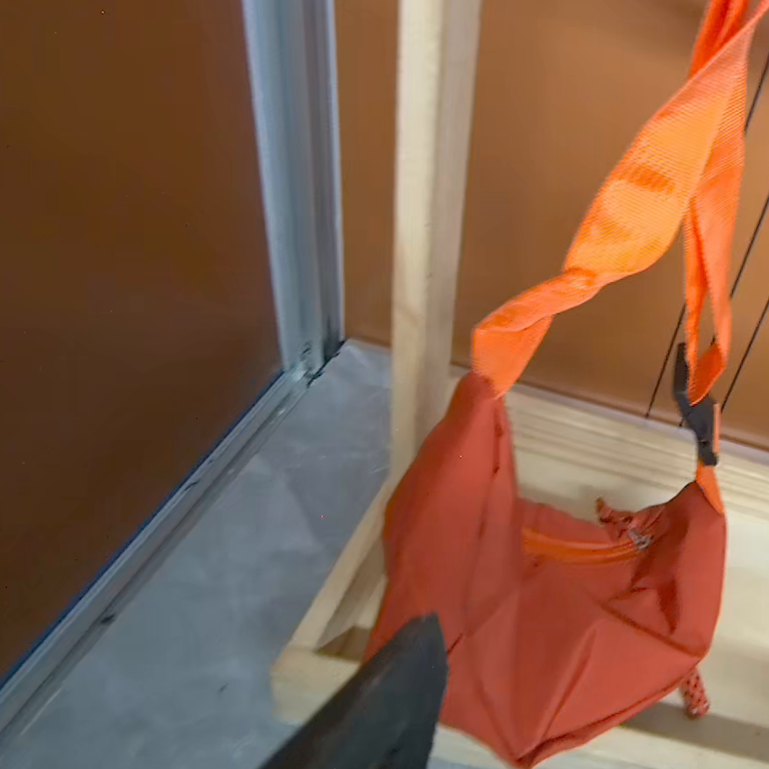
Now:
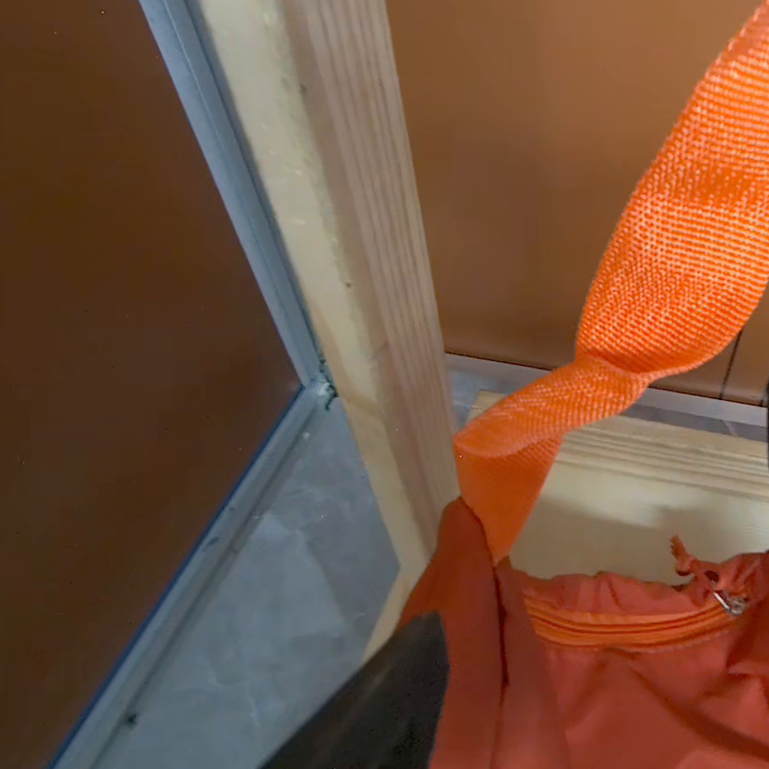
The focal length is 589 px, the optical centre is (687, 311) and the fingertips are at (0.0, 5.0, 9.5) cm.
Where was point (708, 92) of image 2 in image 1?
[648, 131]
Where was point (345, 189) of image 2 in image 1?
[442, 140]
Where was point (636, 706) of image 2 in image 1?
[563, 589]
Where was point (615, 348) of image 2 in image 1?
[588, 266]
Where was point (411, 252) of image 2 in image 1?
[456, 222]
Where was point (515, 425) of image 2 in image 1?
[526, 309]
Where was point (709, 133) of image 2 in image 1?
[647, 152]
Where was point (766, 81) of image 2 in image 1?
[677, 133]
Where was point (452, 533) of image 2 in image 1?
[470, 386]
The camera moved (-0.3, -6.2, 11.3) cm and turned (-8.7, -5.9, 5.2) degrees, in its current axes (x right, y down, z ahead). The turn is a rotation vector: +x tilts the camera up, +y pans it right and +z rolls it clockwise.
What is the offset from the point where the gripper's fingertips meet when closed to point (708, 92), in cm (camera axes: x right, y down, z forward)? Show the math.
Same point in image 1: (648, 131)
Lens distortion: small, but non-square pixels can throw off triangulation
Estimated depth ≈ 10.4 cm
Right of the camera ≈ 0.4 cm
Down from the camera ≈ -3.6 cm
From the fingertips = (right, down, depth) - fingertips = (0.4, -3.6, 10.4) - (0.0, 5.0, 9.5) = (0.4, -8.6, 0.9) cm
Between the fingers? no
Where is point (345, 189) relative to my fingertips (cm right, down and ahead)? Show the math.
Same point in image 1: (442, 140)
Lens distortion: small
Without the rotation = (442, 140) rotated by (8.7, 5.9, -5.2) degrees = (481, 68)
Parallax in x = 481 - 345 = 136 px
Pixels from centre = 481 - 687 = -206 px
Depth = (focal length × move right - pixels from centre × move ahead) / parallax = (589 × (-0.3) - (-206) × 11.3) / 136 = (-176.7 - (-2327.8)) / 136 = 2151.1 / 136 = 15.8 cm
Right of the camera ≈ -9.2 cm
Down from the camera ≈ -3.1 cm
From the fingertips = (right, down, depth) - fingertips = (-9.2, -3.1, 15.8) - (0.0, 5.0, 9.5) = (-9.2, -8.1, 6.3) cm
Between the fingers? no
